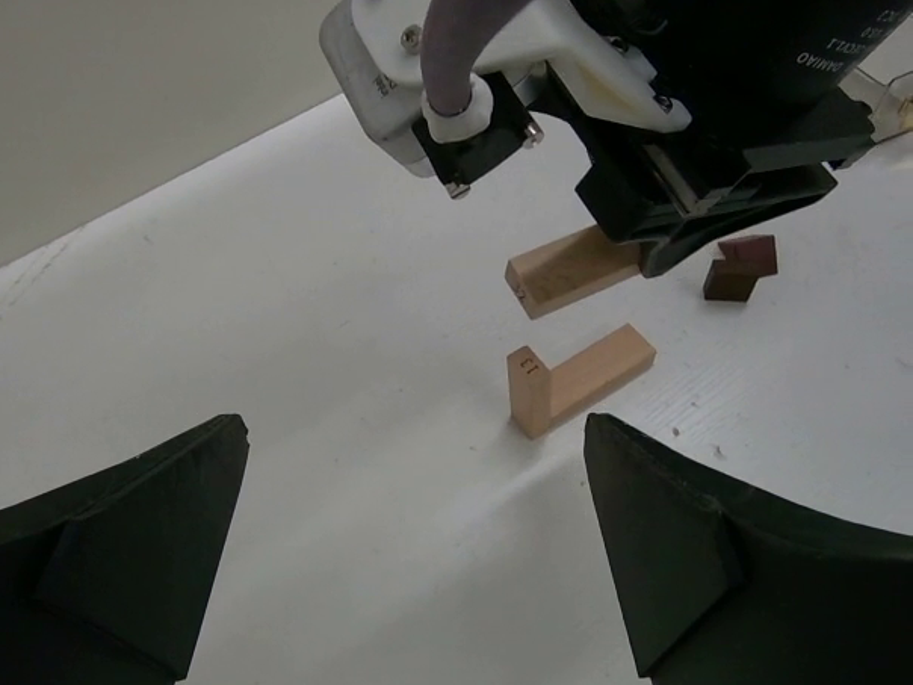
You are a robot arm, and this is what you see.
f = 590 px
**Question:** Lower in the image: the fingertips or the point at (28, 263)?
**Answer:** the fingertips

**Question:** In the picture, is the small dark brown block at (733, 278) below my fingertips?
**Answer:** no

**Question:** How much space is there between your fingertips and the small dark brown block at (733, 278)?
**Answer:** 13.5 inches

